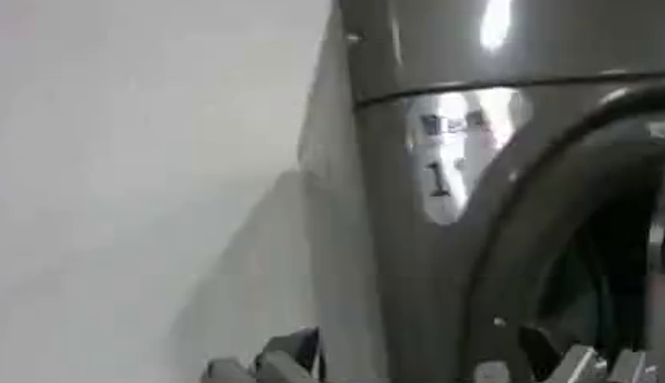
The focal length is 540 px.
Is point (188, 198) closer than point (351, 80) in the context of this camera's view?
No

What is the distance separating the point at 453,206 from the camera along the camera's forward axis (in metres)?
0.504

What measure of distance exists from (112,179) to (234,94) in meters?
0.334

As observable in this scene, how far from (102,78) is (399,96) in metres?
0.996

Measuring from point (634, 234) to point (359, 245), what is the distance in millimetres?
298

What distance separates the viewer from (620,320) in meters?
0.531

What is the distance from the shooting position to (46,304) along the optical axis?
120.0 cm

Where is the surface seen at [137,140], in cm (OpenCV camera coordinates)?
(-43.9, -11.4, 129.0)

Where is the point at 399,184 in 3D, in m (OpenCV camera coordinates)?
(0.066, -0.007, 0.511)

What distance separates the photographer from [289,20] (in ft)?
4.553

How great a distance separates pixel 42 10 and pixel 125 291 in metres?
0.670

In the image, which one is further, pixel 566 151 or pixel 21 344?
pixel 21 344

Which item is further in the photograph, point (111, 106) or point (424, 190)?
point (111, 106)

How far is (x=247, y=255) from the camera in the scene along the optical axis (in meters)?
1.263

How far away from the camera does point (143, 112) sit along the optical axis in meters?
1.304

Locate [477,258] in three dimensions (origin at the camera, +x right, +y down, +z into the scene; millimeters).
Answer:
(140, 65, 501)

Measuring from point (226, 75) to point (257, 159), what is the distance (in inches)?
8.63

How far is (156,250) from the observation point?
4.085 ft

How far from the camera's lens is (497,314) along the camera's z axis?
19.64 inches

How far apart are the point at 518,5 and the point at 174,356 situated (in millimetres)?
1014

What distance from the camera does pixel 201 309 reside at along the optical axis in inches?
48.43
